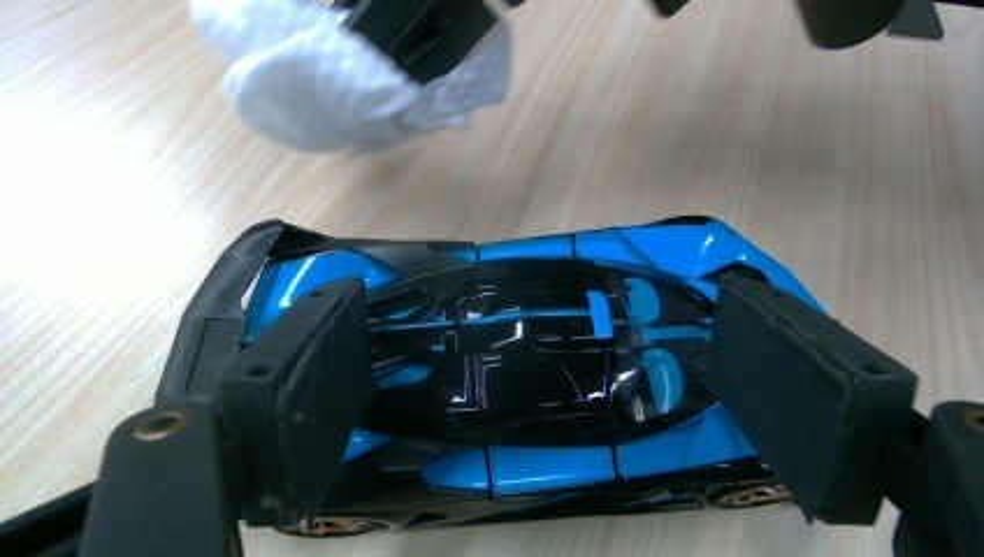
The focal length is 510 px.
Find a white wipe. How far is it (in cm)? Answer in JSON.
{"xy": [319, 91], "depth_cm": 11.0}
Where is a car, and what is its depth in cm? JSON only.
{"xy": [544, 414], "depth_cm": 9.7}
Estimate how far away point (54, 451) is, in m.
0.13
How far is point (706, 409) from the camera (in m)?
0.09
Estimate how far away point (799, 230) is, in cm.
15.9
